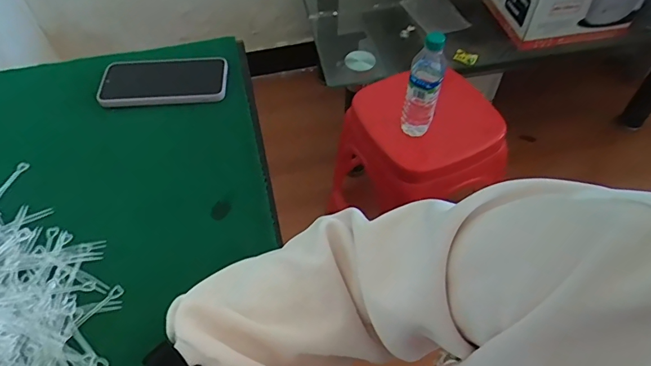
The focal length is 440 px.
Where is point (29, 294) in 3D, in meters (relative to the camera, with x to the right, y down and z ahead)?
(-0.266, 0.101, 0.400)

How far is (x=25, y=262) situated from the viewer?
423 mm

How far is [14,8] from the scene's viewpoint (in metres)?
1.146

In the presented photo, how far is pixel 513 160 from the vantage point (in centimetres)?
151.4

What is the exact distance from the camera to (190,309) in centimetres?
32.1

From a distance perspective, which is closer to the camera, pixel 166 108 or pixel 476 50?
pixel 166 108

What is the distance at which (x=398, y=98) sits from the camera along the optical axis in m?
0.942

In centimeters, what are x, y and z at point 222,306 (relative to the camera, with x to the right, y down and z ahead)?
(-7.6, 9.0, 32.5)

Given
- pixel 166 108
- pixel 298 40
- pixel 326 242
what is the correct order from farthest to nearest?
pixel 298 40, pixel 166 108, pixel 326 242

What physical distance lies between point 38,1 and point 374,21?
0.998 m

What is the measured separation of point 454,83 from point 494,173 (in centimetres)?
21.1

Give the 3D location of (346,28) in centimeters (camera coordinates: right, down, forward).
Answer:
(7.2, -52.5, 151.1)

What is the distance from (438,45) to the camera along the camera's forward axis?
77.2cm

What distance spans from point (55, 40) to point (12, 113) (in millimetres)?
1048

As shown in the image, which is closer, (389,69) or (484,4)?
(484,4)

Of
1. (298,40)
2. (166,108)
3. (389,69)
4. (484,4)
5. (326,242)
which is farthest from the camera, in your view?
(298,40)

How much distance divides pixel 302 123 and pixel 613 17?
1.059 metres

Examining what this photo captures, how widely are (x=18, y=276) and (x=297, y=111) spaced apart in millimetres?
1397

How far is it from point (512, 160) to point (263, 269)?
1358 mm

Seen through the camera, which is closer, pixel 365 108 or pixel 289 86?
pixel 365 108

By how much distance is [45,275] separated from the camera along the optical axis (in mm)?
418

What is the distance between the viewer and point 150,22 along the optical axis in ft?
4.666

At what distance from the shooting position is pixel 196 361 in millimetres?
306
